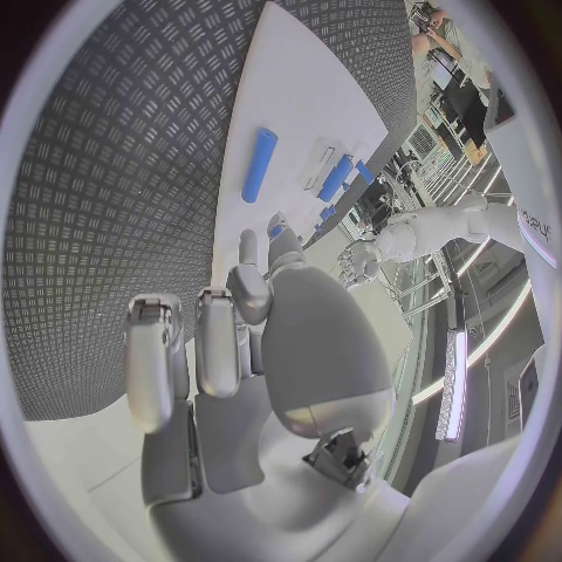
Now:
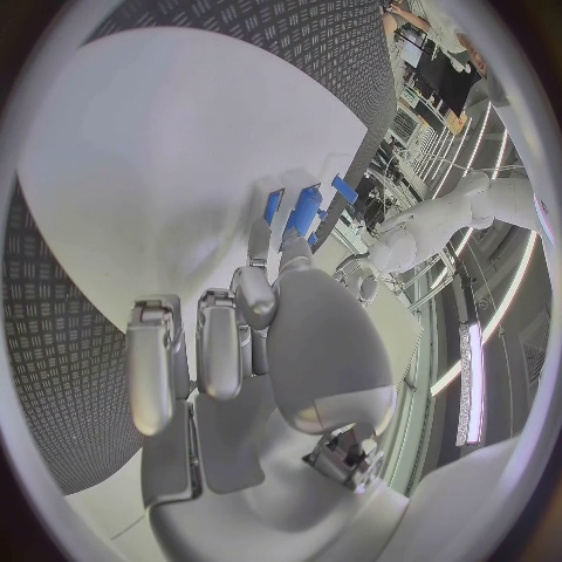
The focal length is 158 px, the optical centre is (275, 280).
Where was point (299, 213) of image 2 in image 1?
[337, 170]
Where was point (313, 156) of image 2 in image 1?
[349, 137]
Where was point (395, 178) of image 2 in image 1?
[406, 186]
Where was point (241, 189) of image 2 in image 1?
[313, 137]
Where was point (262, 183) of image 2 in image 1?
[323, 140]
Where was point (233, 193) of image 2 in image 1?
[309, 137]
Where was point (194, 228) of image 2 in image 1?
[288, 146]
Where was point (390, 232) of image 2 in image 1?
[395, 225]
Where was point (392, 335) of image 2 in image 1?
[384, 333]
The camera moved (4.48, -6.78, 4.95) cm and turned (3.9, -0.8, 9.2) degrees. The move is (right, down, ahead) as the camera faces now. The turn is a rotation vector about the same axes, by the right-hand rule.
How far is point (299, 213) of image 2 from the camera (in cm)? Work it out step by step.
Match in image 1: (337, 170)
Lens distortion: too large to triangulate
Depth by eye ≈ 13.6 cm
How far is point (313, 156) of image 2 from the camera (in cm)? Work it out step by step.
Match in image 1: (349, 137)
Lens distortion: too large to triangulate
Depth by eye ≈ 13.7 cm
